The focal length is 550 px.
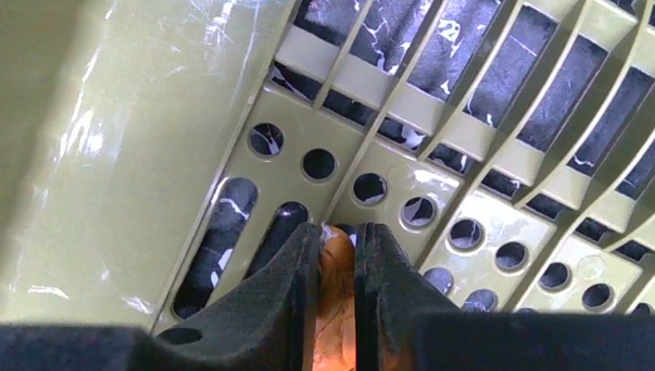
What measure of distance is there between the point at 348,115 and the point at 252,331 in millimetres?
88

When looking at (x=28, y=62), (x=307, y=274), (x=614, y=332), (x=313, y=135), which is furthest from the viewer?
(x=313, y=135)

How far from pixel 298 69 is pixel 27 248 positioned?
95 millimetres

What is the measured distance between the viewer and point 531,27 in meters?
0.139

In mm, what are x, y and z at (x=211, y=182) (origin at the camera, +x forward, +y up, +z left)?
(158, 1, 32)

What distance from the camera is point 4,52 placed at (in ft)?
0.392

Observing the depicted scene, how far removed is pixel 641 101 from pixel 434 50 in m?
0.060

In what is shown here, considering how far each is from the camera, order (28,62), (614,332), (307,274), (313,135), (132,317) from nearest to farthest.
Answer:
(614,332) → (307,274) → (28,62) → (313,135) → (132,317)

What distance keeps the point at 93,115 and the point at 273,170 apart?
50 millimetres

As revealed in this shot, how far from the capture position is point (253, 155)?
0.155 m

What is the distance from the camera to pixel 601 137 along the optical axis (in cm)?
14.9

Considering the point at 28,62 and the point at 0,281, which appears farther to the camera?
the point at 0,281

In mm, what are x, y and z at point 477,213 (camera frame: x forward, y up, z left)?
(158, -8, -44)

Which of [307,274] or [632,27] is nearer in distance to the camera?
[307,274]

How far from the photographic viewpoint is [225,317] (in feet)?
0.272

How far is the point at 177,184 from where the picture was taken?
15.8cm

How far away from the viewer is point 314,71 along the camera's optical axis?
0.144 m

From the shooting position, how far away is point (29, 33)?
12.4 cm

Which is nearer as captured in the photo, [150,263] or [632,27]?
[632,27]

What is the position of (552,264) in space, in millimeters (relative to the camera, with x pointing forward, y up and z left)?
(166, -25, -70)

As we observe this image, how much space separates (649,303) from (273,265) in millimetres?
128

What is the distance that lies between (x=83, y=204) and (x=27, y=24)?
56 millimetres

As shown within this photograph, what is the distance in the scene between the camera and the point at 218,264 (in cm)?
16.9
